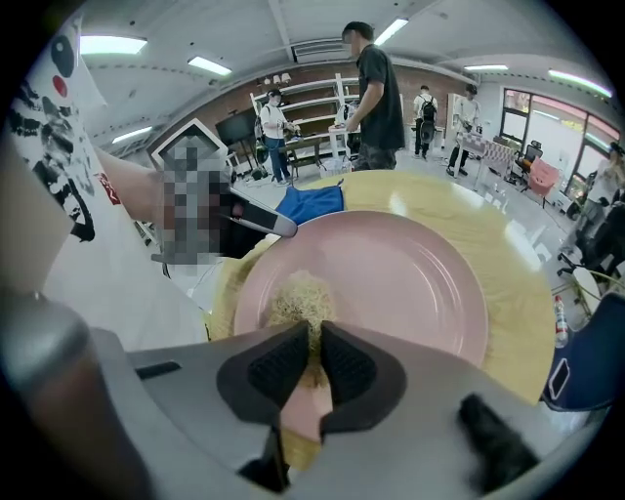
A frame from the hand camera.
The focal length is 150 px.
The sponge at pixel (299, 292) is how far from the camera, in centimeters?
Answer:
11.9 centimeters.
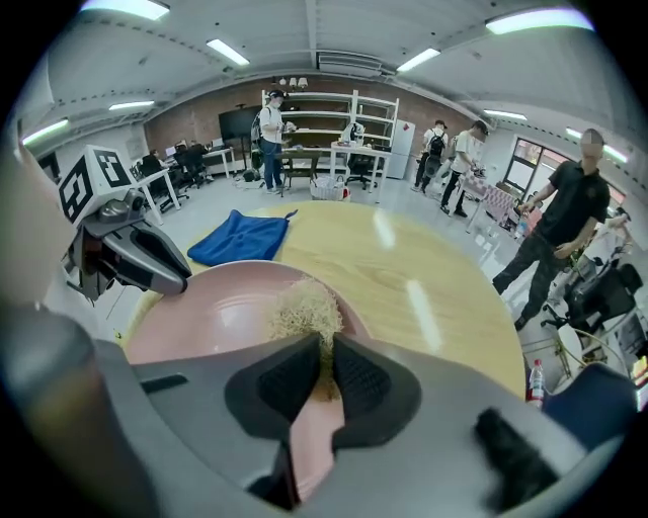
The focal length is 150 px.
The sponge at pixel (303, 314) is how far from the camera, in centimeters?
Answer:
11.2 centimeters.
